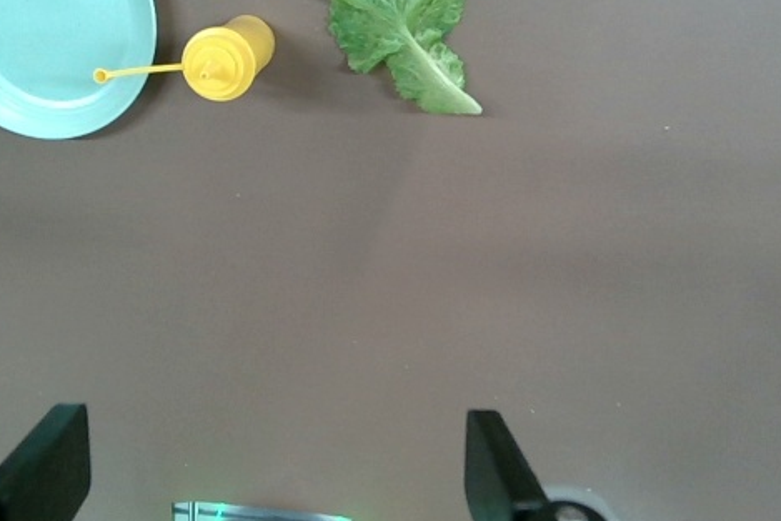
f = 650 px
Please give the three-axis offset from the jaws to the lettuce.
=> Right: 7.1 cm, up: 16.2 cm and forward: 37.0 cm.
